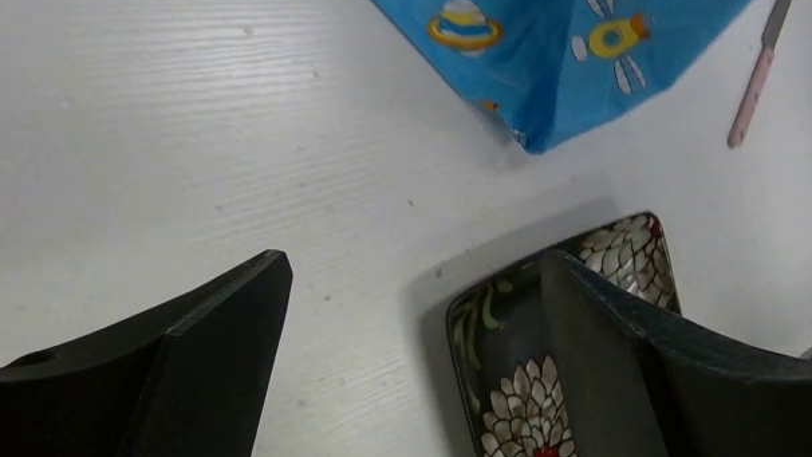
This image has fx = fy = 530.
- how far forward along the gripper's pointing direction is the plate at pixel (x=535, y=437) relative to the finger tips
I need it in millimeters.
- 13 mm ahead.
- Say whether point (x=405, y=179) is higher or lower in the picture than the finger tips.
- In the picture, point (x=405, y=179) appears higher than the finger tips.
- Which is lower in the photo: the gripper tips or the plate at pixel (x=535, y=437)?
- The plate at pixel (x=535, y=437) is lower in the photo.
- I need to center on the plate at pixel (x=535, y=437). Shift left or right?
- The answer is right.
